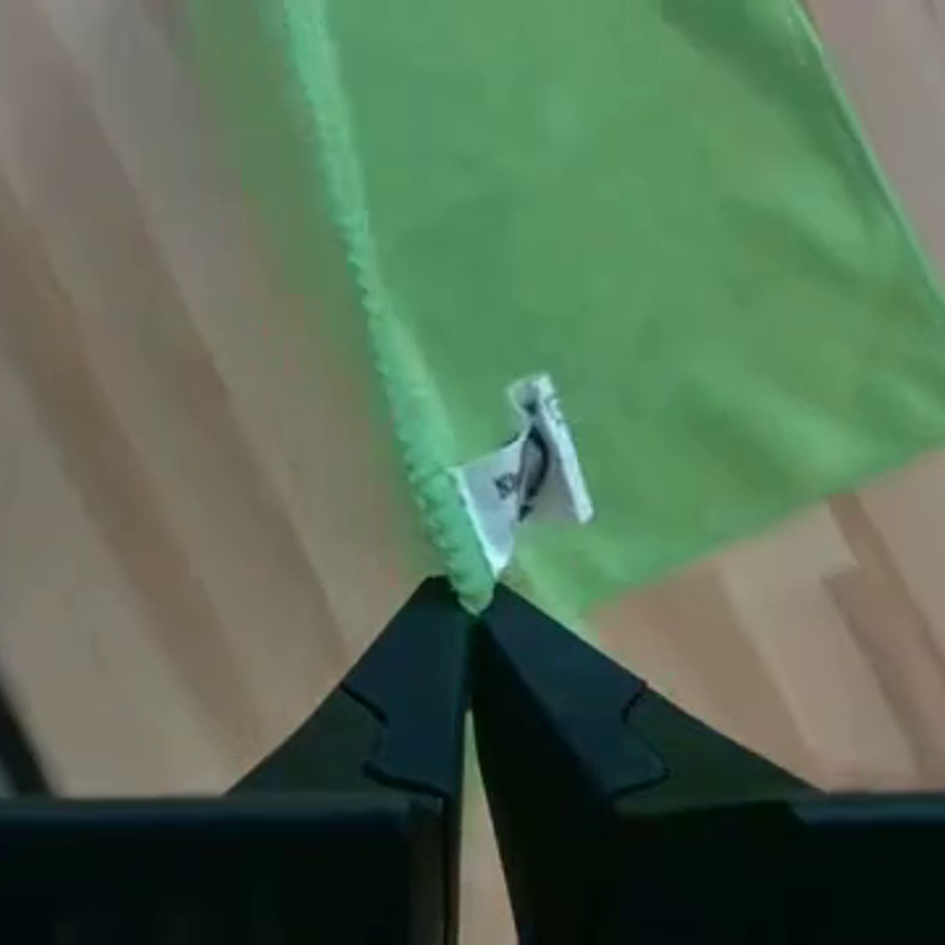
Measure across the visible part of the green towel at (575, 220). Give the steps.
True size ≈ 19.2 cm
Opposite edges: (340, 337), (838, 90)
Apparent size = √((838 − 340)² + (337 − 90)²) = 556 px
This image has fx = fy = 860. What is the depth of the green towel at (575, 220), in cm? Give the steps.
Distance = focal length × true size ÷ apparent size = 860 × 19.2 ÷ 556 = 29.7 cm
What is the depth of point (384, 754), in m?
0.063
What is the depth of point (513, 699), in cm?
8.5
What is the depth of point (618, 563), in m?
0.307
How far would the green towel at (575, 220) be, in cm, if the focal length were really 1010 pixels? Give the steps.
Distance = focal length × true size ÷ apparent size = 1010 × 19.2 ÷ 556 = 34.9 cm
